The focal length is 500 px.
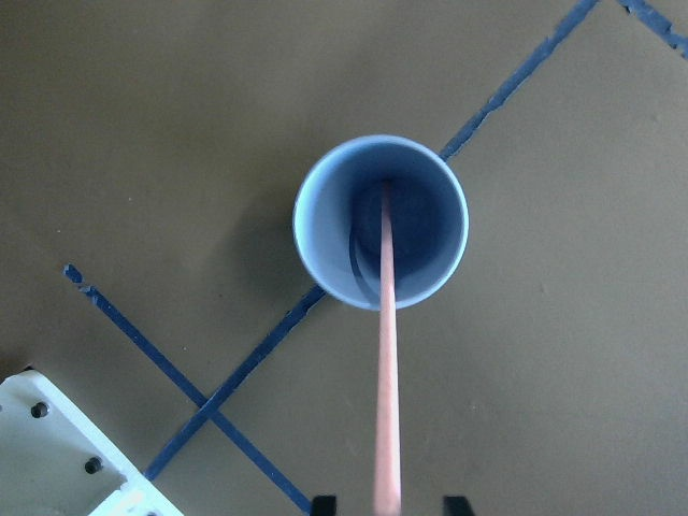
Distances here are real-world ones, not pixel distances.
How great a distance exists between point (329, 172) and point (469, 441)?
214mm

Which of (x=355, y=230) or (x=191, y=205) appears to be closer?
(x=355, y=230)

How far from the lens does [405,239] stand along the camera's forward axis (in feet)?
1.08

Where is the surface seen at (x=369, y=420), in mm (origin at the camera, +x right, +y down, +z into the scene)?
(17, 117, 355)

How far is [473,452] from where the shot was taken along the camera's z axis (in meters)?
0.34

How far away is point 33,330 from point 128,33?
0.24 meters

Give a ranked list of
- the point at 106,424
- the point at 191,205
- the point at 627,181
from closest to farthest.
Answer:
1. the point at 627,181
2. the point at 191,205
3. the point at 106,424

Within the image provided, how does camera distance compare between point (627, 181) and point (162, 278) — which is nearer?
point (627, 181)

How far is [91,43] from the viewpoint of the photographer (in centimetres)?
36.9

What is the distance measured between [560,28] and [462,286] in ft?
0.58

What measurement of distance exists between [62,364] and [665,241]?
44.5cm

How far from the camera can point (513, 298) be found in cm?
33.2

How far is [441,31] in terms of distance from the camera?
326 millimetres

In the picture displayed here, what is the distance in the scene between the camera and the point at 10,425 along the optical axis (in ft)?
1.27

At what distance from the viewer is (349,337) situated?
35.3 centimetres

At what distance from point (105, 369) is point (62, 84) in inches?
8.69

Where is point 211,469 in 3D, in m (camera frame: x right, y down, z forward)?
(-0.102, 0.162, 0.379)

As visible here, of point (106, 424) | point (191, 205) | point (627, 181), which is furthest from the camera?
point (106, 424)

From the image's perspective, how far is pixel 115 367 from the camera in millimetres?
386

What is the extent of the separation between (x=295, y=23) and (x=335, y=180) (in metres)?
0.14

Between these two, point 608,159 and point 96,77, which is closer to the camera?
point 608,159

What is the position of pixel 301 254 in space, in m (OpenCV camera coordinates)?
(-0.021, -0.001, 0.240)

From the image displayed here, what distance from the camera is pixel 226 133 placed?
0.36 m
